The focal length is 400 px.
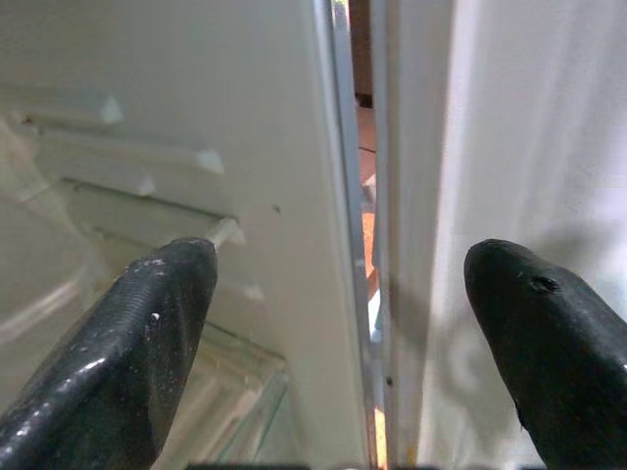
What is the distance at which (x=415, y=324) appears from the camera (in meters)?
0.275

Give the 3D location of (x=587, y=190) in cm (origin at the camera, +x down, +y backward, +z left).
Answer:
(-2.2, -18.9, -13.0)

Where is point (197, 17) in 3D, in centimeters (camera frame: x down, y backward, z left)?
(-10.7, -19.1, 5.9)

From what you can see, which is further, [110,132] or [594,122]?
[110,132]

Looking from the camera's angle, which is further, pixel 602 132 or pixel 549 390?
pixel 602 132

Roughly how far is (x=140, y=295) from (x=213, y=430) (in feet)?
1.102

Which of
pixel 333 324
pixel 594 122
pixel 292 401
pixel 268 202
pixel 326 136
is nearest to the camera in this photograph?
pixel 594 122

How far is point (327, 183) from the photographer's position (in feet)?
0.757

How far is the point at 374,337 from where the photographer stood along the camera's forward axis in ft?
1.061

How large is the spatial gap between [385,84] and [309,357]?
0.275 m

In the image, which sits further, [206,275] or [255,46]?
[255,46]

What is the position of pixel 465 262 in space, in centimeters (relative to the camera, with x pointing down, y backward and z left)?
(0.7, -10.2, -3.8)

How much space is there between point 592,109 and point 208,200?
23.2 centimetres

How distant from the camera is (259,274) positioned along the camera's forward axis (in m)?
0.319

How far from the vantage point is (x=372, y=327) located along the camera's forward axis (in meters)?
0.315

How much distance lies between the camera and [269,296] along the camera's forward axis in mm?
334

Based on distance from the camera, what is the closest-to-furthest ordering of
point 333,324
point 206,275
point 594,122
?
point 206,275 → point 594,122 → point 333,324

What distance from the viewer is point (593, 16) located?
0.138 m

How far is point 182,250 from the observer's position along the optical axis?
8.3 cm

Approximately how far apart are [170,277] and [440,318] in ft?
0.737

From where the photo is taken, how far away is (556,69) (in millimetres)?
153

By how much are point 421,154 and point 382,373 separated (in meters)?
0.225

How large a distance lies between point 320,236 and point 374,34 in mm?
131
